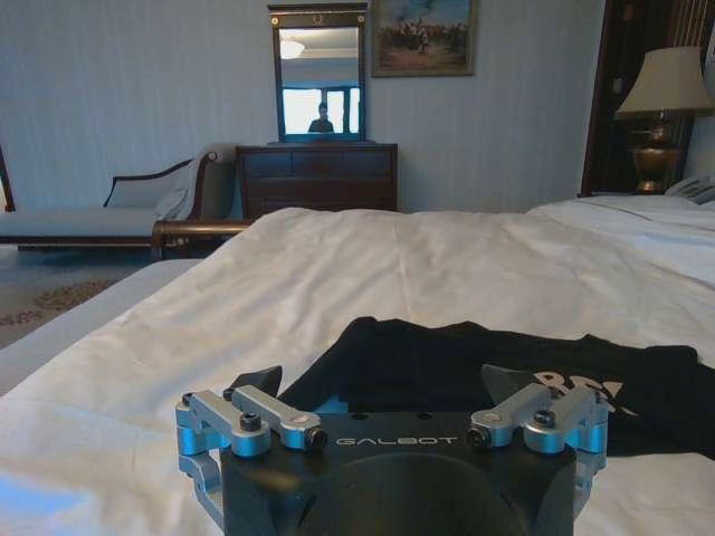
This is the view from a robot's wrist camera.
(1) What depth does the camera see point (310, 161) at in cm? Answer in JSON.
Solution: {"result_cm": 320}
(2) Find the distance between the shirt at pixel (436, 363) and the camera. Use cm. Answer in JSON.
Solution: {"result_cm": 47}
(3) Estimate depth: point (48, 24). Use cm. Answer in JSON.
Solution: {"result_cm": 341}
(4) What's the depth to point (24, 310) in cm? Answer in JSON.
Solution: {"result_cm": 248}
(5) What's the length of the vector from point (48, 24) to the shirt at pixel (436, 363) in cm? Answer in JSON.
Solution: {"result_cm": 436}
